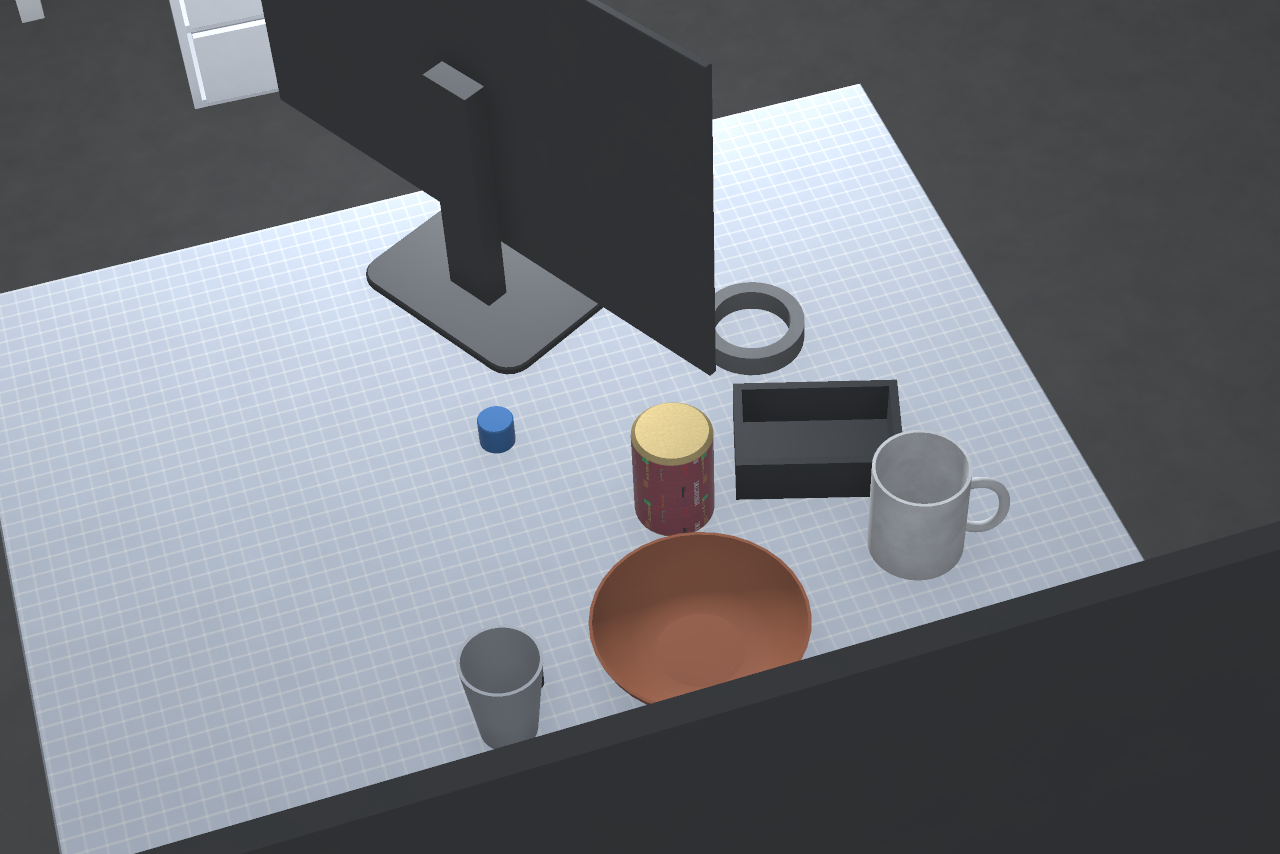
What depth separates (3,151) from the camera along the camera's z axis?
368.0 centimetres

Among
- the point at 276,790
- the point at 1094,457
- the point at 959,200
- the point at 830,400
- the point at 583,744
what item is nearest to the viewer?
the point at 583,744

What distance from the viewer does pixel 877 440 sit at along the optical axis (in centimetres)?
219.9

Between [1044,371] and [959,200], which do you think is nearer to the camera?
[1044,371]

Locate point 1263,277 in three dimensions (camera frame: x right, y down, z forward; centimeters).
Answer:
(91.3, -21.9, 340.6)

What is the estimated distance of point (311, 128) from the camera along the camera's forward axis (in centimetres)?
369.1

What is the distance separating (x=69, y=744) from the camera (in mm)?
2008

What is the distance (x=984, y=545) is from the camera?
2116 mm

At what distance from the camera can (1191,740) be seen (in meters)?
1.575

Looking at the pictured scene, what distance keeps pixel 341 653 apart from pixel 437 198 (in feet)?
1.657

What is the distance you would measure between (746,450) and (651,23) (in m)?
1.777

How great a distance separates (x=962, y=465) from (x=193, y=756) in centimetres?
71.7

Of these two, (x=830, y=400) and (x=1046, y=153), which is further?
(x=1046, y=153)

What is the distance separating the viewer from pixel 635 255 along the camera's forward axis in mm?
2123

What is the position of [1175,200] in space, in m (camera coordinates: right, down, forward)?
(0.810, -0.343, 3.518)

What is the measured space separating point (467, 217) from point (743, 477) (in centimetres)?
37.7

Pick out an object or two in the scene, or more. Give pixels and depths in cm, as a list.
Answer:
- cup (502, 672): 198.9 cm
- can (673, 468): 205.7 cm

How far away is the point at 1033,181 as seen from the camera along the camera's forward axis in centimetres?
355.6
